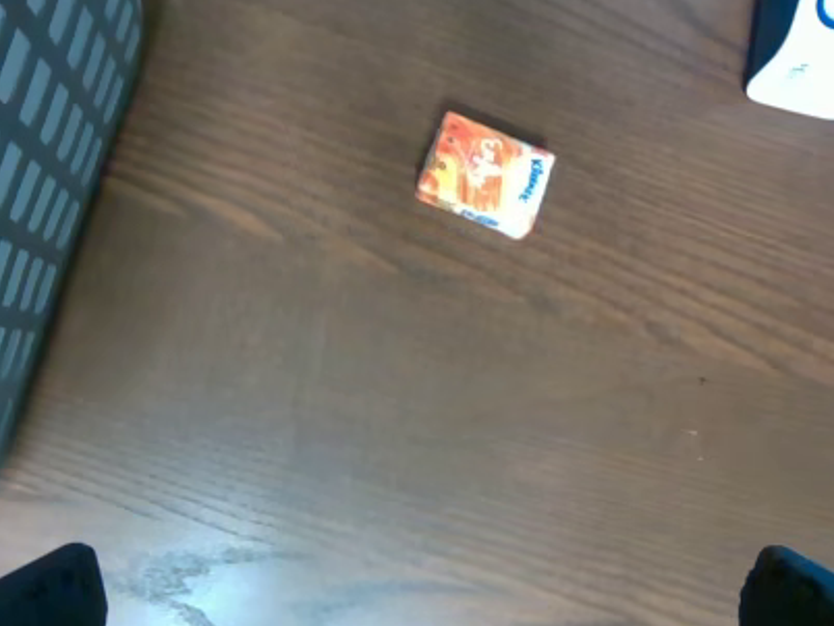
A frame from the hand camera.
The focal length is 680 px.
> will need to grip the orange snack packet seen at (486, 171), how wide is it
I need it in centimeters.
7.5
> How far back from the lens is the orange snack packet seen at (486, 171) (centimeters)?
41.6
